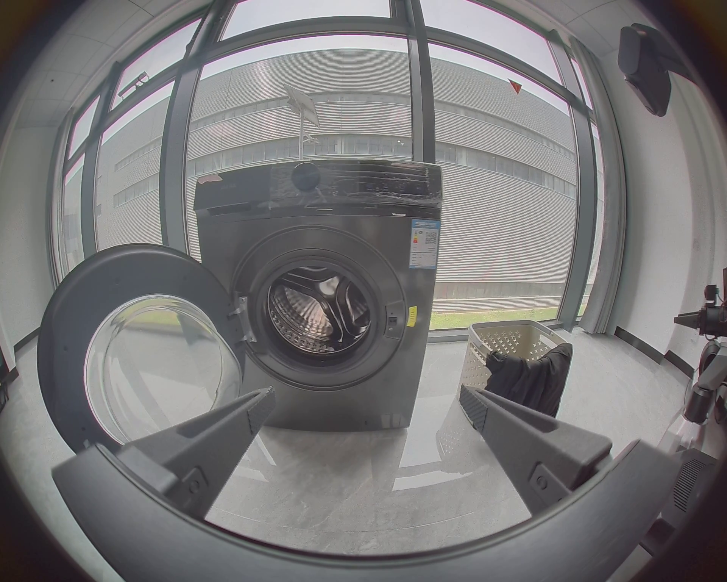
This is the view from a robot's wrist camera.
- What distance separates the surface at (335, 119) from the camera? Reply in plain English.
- Somewhere near 33.1 inches.
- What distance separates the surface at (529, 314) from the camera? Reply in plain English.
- Somewhere near 50.7 inches.
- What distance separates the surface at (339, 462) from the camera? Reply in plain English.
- Somewhere near 19.9 inches.
